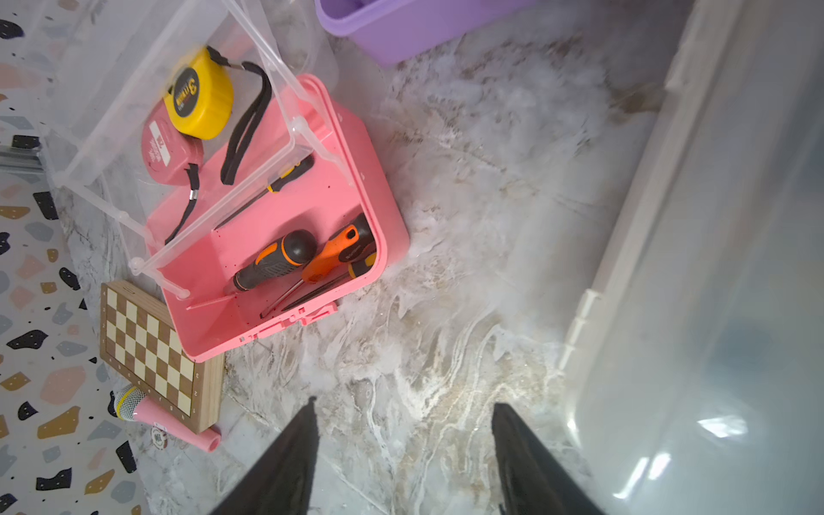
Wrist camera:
TCP approach distance the yellow tape = 0.179 m
L/R of the yellow tape w.r.t. gripper = left
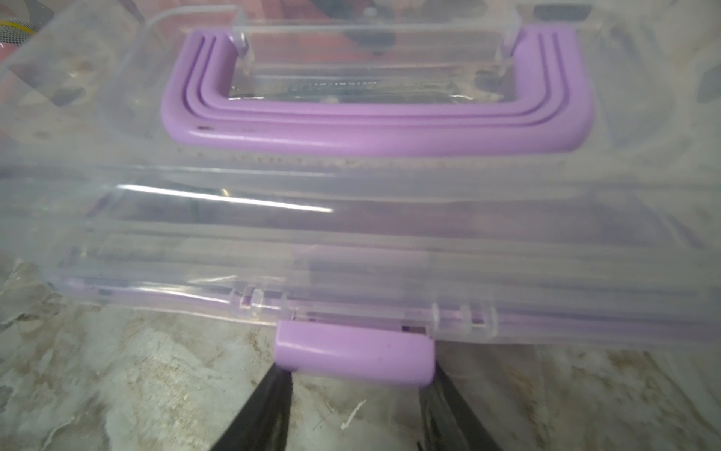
TCP approach distance the handle at (374, 128) = 0.014 m
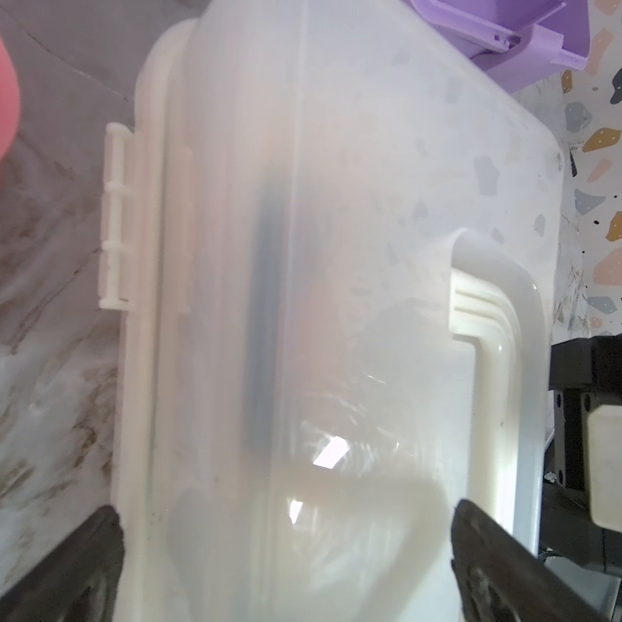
TCP approach distance the purple toolbox at (495, 32) = 0.195 m
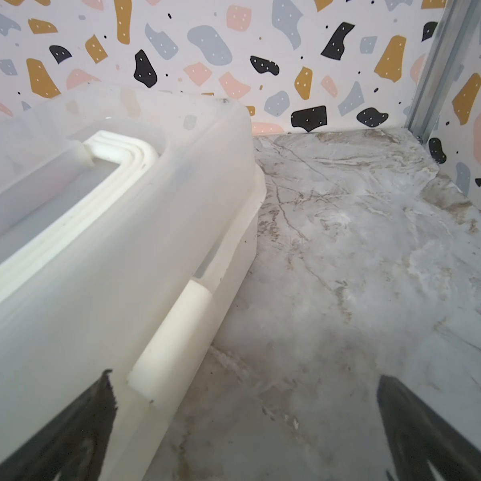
TCP approach distance the white toolbox at (35, 249) = 0.027 m
